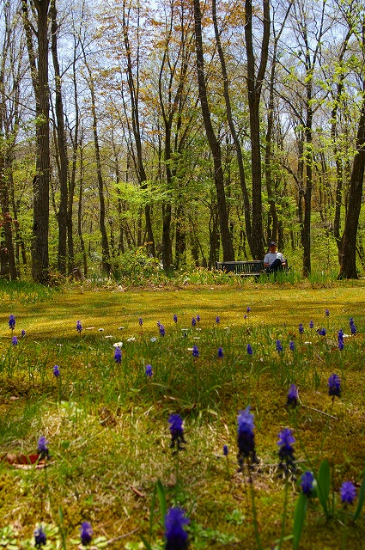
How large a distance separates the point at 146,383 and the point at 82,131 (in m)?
27.9

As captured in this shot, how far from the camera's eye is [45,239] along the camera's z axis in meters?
10.0

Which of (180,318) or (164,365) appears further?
(180,318)

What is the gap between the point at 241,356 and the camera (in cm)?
278

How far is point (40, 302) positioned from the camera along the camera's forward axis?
22.9ft

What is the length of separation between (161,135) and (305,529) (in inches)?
1119

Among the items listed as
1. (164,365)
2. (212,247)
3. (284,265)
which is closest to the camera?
(164,365)

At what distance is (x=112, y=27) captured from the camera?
19.2 meters

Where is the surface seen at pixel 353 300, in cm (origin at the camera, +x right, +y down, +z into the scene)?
(264, 39, 614)

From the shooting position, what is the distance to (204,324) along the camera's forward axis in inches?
166

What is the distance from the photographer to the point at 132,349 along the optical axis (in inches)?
112

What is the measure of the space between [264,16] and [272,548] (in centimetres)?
1567

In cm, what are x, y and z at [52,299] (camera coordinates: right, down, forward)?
(-235, 44, 719)

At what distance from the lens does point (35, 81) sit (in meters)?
13.5

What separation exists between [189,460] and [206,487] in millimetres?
192

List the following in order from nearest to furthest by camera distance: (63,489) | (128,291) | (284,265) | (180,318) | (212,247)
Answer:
(63,489) → (180,318) → (128,291) → (284,265) → (212,247)

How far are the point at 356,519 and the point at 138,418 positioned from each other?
1037 mm

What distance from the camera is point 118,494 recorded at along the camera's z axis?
142 cm

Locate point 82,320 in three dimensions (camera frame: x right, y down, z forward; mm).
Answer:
(-1168, 539, 4656)

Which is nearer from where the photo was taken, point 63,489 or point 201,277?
point 63,489

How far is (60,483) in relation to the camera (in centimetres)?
146

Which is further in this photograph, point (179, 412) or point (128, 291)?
point (128, 291)

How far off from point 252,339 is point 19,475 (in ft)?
7.09
